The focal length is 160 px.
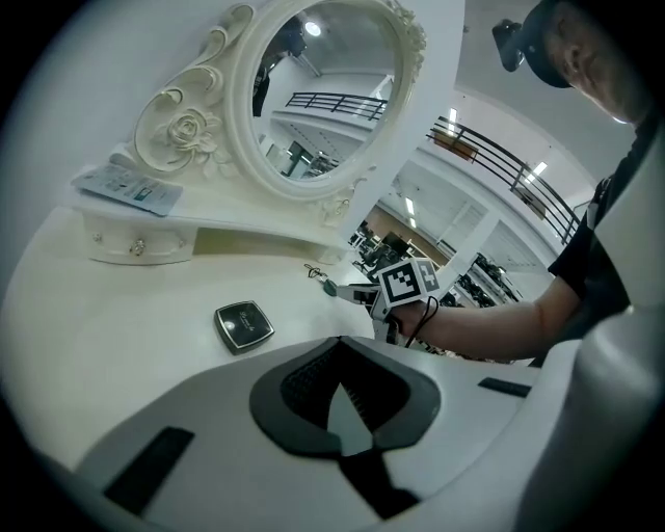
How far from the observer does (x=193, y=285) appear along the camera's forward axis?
0.190 metres

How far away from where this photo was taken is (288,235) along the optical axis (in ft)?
1.150

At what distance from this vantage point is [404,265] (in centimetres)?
23.6

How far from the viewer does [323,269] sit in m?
0.538

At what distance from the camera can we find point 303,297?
343 mm

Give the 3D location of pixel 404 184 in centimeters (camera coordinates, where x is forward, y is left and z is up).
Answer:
(356.1, -178.0, 202.0)

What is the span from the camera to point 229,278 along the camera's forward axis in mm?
249

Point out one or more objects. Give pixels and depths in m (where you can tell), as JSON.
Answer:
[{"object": "flat blue packet", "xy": [130, 187]}, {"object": "black square compact", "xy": [243, 324], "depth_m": 0.183}]

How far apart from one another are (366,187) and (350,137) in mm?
3416

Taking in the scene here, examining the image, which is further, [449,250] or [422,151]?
[449,250]

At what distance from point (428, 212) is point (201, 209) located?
15.343 feet

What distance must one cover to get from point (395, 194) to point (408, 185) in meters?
0.620

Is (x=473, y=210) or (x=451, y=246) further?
(x=451, y=246)

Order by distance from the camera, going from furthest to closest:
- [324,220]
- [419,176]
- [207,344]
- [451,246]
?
[451,246] → [419,176] → [324,220] → [207,344]

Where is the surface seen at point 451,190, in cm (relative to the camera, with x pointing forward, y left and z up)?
(230.0, -210.1, 131.7)

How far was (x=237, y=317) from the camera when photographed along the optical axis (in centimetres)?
18.4

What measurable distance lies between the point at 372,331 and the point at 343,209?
1.513 ft

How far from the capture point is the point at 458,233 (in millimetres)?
3330
